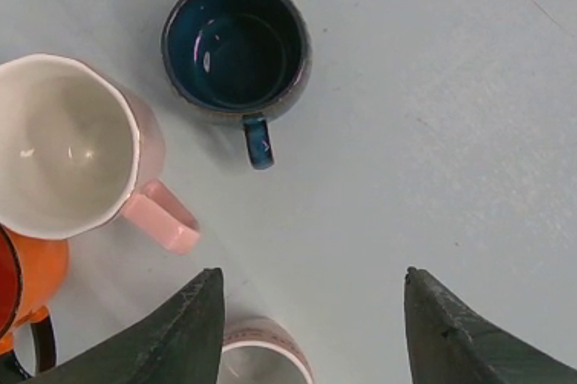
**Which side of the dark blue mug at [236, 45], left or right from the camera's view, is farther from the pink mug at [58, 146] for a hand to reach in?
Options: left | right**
right

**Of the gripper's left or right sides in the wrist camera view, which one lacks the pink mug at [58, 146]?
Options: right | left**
right

